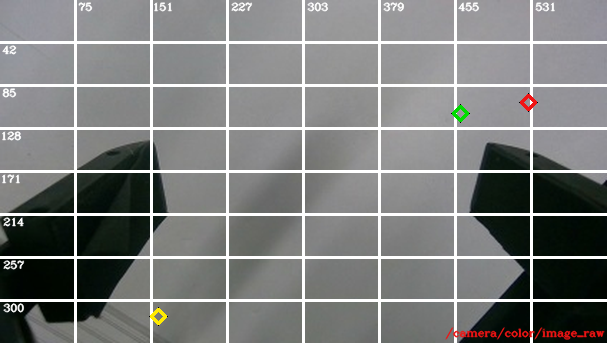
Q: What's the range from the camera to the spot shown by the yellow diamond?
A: around 17.0 cm
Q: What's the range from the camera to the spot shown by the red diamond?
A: around 17.0 cm
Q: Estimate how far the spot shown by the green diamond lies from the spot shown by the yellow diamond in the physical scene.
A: around 19.9 cm
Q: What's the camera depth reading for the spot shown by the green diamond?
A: around 16.8 cm
